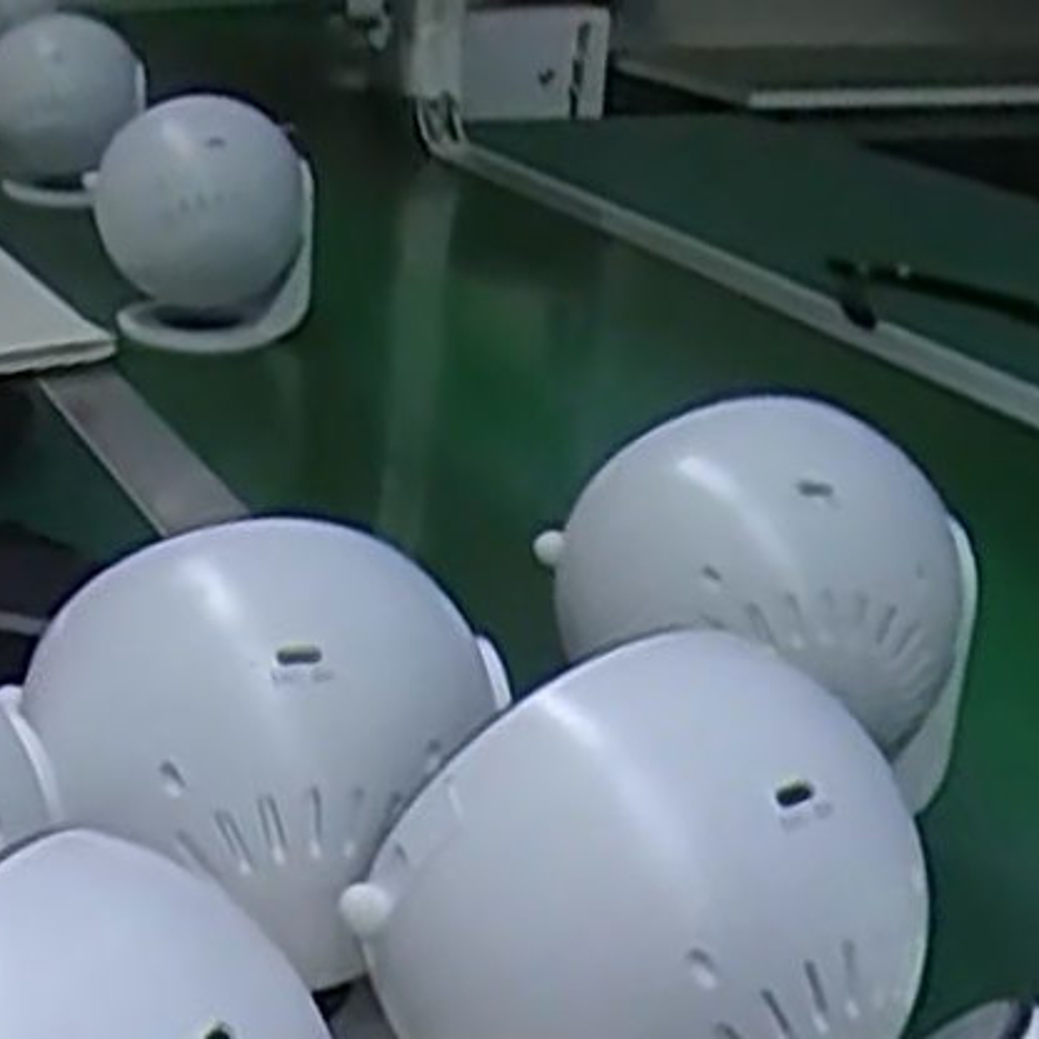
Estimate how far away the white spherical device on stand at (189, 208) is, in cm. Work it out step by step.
Endpoints: (200, 92), (200, 354)
Physical span ≈ 13.5 cm
Span in the image = 354 − 92 = 262 px
Focal length ≈ 1890 px
Distance = focal length × physical span ÷ span in the image = 1890 × 13.5 ÷ 262 = 97.4 cm
